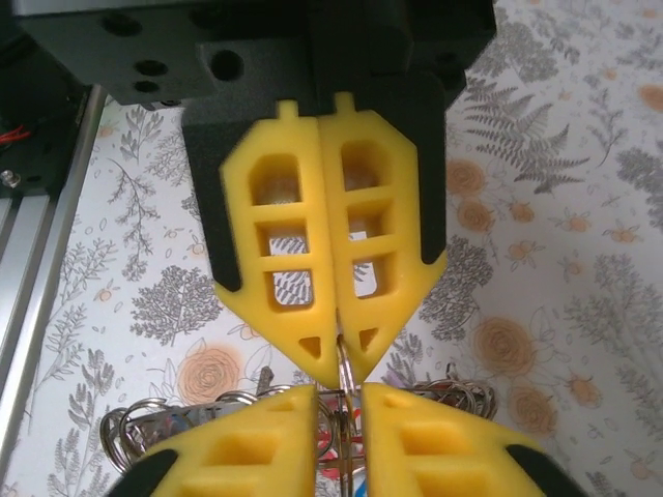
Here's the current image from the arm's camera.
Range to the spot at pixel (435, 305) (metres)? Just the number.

0.29

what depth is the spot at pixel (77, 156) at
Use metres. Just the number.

0.36

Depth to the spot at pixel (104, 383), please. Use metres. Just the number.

0.26

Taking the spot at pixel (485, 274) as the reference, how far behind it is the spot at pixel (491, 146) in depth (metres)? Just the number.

0.07

